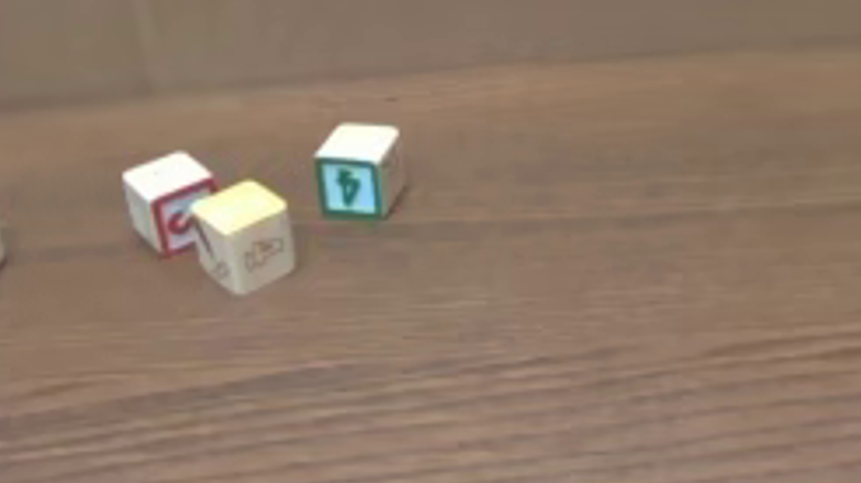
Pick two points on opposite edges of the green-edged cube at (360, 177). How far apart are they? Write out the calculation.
Actual size: about 4.0 cm
Endpoints: (360, 127), (360, 218)
Size in the image = 218 - 127 = 91 px
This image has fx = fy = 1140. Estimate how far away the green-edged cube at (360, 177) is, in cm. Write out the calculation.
Depth = focal length * actual size / size in the image = 1140 * 4.0 / 91 = 50.1 cm
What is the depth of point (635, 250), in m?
0.460
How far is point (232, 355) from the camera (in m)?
0.421
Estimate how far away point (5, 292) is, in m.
0.471
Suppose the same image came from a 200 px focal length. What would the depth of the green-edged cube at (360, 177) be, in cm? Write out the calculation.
Depth = focal length * actual size / size in the image = 200 * 4.0 / 91 = 8.8 cm
